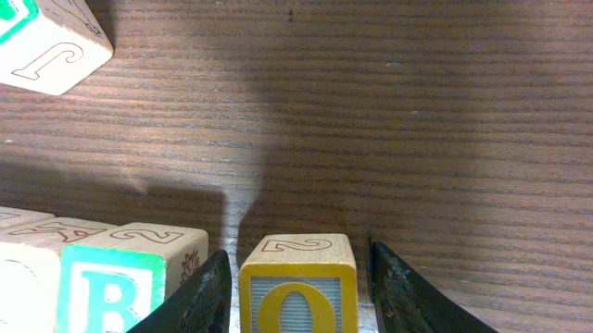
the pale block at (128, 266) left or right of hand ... left
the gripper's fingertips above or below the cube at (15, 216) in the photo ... below
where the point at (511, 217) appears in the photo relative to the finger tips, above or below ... above
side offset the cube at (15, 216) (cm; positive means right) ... -9.7
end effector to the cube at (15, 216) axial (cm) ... 1.4
